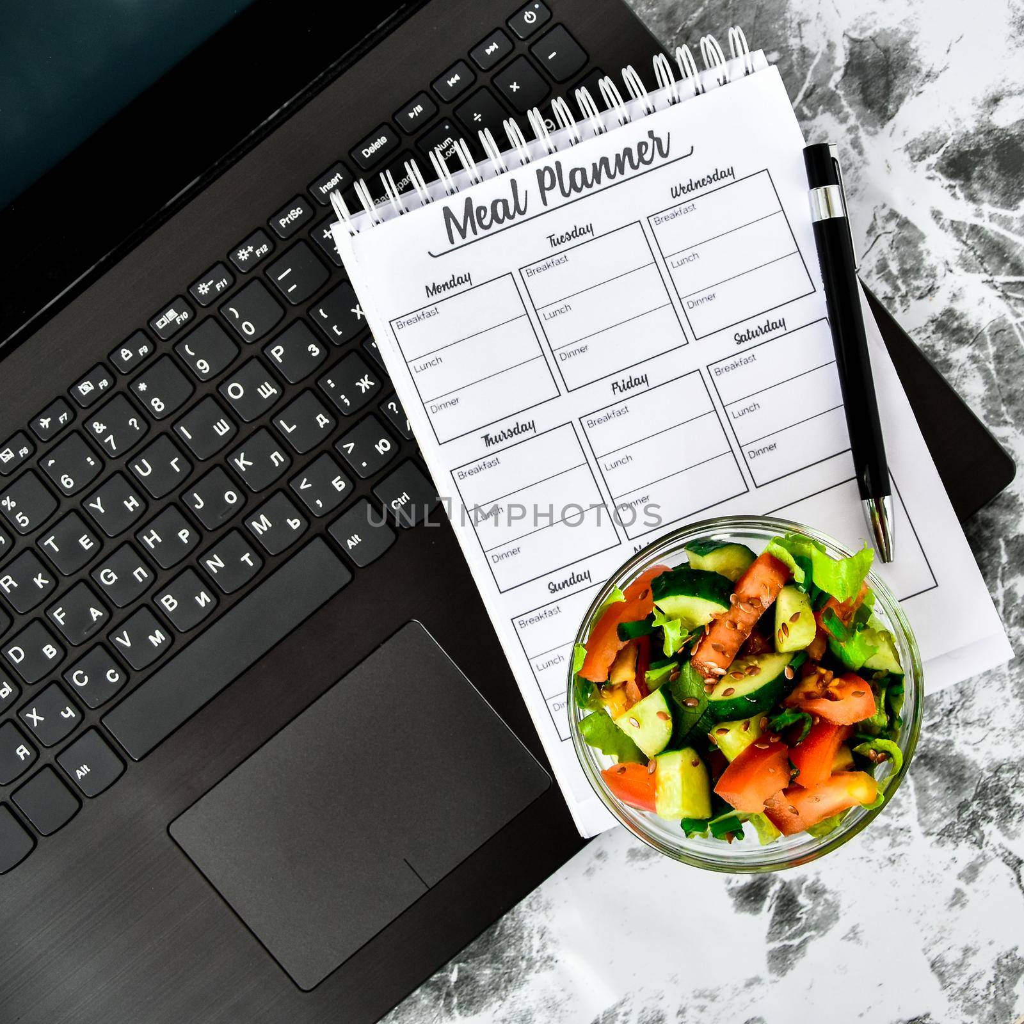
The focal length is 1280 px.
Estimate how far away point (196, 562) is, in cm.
41.3
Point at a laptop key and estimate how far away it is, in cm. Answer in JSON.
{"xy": [226, 648], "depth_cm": 41.4}
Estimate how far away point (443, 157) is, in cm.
41.1
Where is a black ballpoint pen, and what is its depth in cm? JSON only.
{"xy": [850, 339], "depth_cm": 39.8}
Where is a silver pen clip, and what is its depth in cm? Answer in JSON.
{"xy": [845, 204], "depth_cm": 40.5}
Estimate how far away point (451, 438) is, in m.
0.405
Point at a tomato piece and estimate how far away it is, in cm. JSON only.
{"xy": [740, 616], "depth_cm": 35.2}
